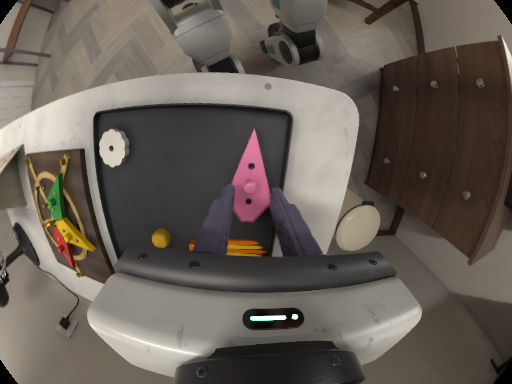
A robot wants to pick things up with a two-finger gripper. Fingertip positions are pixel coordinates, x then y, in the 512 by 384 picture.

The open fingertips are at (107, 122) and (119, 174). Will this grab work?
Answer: Yes

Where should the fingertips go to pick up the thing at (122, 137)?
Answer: [[111, 122], [119, 171]]

